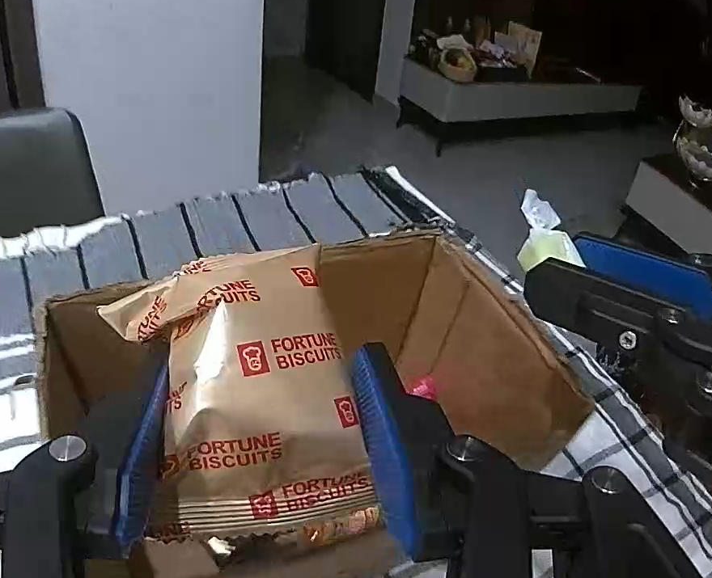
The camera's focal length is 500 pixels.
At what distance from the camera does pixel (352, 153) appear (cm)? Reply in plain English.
Looks like 224.5 centimetres.
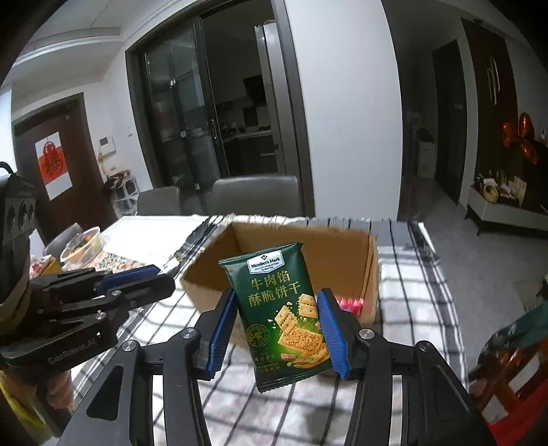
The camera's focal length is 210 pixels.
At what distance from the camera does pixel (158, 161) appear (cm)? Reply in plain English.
Looks like 180.0 centimetres.
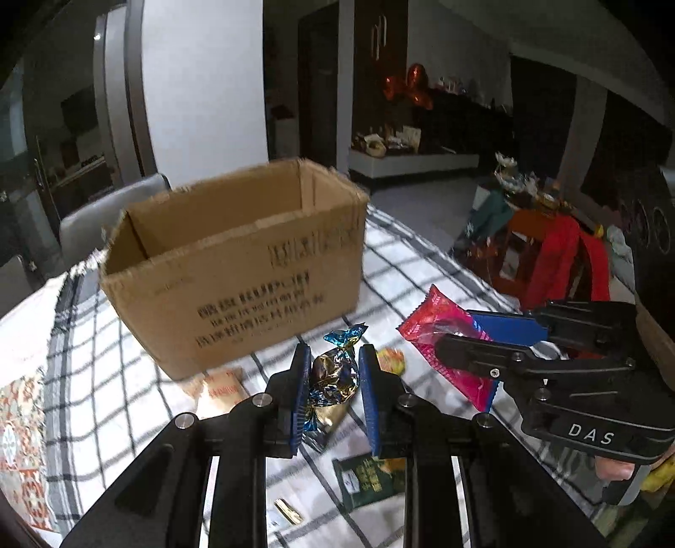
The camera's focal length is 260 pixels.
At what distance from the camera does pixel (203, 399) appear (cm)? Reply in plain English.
Looks like 18.8 centimetres.
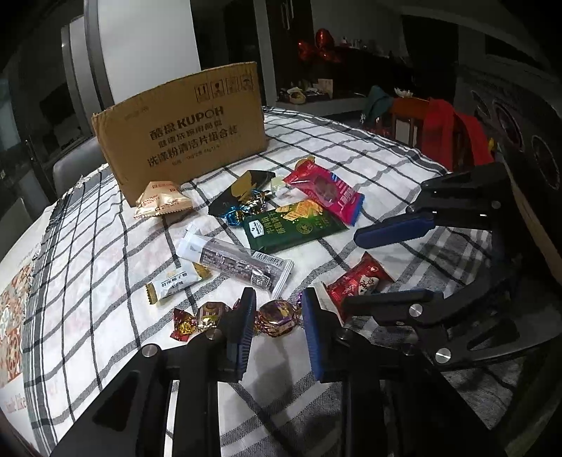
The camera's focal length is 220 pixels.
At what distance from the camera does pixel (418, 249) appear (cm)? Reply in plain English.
Looks like 16.9 centimetres.
